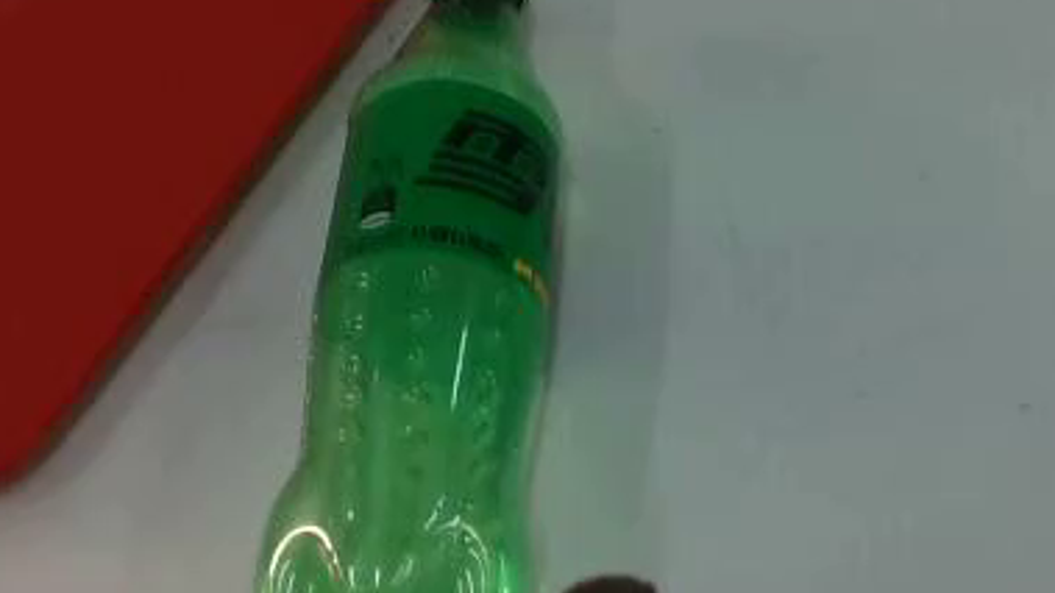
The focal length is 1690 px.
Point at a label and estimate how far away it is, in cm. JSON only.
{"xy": [446, 160], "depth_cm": 45.0}
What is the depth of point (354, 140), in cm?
47.3
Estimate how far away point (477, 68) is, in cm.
47.8
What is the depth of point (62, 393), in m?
0.468
